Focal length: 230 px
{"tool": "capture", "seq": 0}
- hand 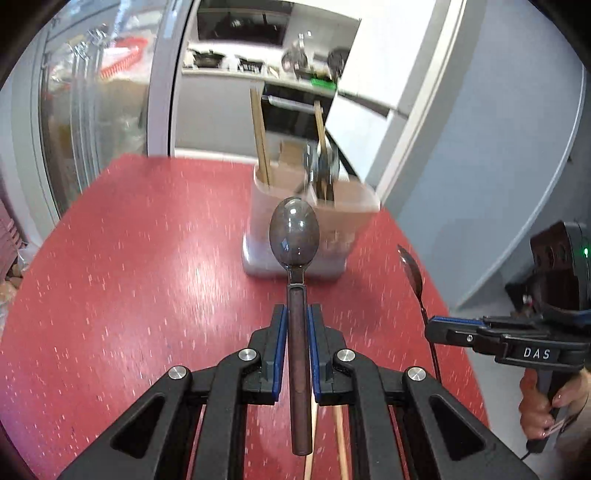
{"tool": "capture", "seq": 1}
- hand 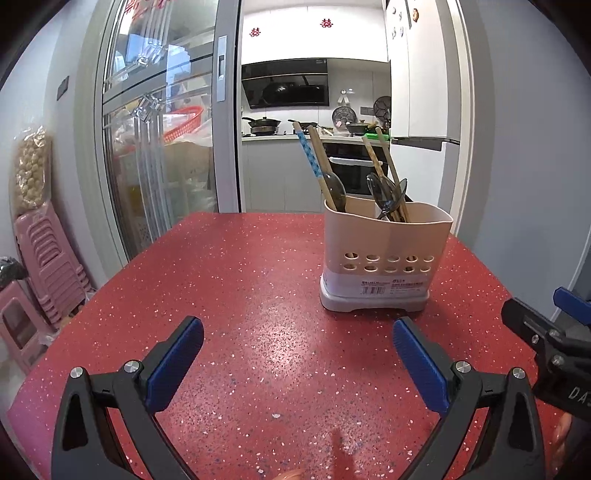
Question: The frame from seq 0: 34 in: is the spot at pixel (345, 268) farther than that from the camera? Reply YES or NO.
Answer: NO.

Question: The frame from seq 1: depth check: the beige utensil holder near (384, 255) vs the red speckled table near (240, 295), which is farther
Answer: The red speckled table.

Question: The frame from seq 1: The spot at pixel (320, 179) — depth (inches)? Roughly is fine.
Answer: I'd estimate 10 in.

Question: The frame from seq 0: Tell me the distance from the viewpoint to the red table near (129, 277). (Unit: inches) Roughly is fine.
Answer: Roughly 10 in.

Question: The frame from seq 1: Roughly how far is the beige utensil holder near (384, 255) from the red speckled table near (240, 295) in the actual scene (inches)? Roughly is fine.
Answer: Roughly 8 in in a straight line.

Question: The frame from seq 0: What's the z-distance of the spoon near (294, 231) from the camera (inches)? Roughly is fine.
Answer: The depth is 5 in.

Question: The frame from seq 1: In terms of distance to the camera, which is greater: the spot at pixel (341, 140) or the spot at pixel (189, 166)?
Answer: That would be the spot at pixel (341, 140).

